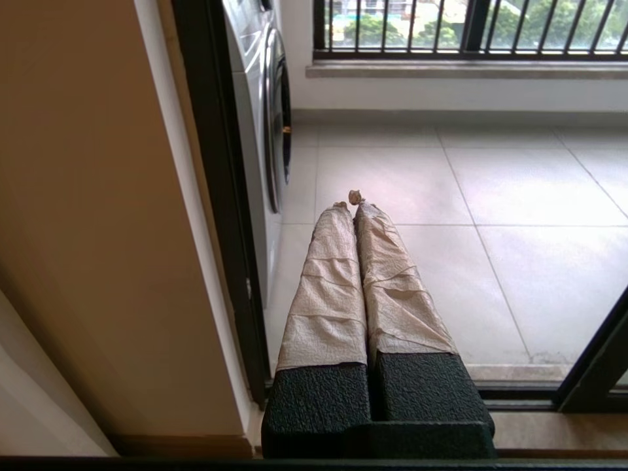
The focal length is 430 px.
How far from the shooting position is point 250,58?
827mm

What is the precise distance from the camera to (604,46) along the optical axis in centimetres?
193.8

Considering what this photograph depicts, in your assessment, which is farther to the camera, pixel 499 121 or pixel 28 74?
pixel 499 121

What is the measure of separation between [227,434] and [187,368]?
0.855 ft

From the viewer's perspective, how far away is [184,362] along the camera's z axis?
751 millimetres

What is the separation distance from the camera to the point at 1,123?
1.481 ft

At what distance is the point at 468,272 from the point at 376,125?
34.73 inches

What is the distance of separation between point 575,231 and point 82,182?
58.46 inches

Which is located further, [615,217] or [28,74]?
[615,217]

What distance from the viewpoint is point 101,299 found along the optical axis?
63.6cm

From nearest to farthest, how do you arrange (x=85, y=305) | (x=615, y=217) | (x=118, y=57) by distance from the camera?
1. (x=118, y=57)
2. (x=85, y=305)
3. (x=615, y=217)

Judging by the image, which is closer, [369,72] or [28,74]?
[28,74]

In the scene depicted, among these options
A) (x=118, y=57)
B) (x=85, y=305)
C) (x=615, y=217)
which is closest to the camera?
(x=118, y=57)

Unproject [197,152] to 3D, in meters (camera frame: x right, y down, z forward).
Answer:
(-0.158, -0.113, 0.574)

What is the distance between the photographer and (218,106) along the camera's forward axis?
21.28 inches

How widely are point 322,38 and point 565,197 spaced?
1.228m

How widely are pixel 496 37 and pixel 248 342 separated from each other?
72.30 inches

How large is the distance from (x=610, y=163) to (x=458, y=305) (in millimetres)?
1034

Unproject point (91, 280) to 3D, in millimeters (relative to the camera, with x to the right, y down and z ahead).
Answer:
(-321, 65, 609)

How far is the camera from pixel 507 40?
1.948 metres

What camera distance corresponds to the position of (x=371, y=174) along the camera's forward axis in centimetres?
167.4

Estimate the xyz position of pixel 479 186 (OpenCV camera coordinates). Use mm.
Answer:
(625, -187, 1603)

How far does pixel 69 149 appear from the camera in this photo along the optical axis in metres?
0.475
